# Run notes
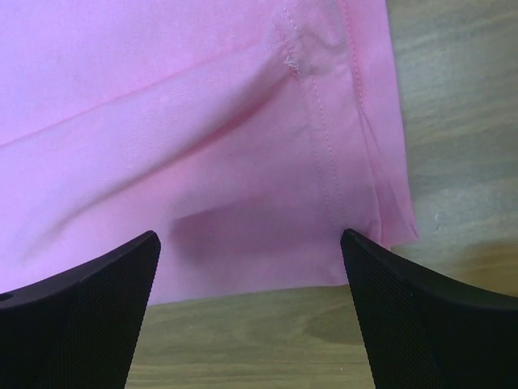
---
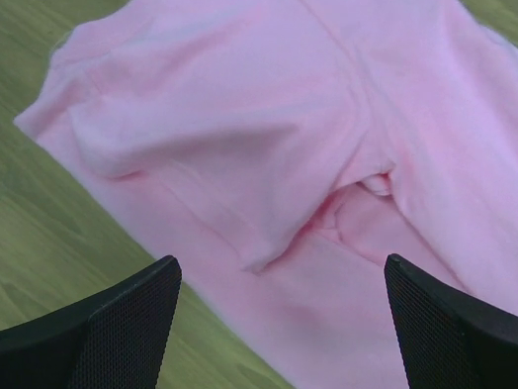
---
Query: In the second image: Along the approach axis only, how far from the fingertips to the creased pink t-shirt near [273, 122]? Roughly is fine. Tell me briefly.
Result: Close to 10 cm.
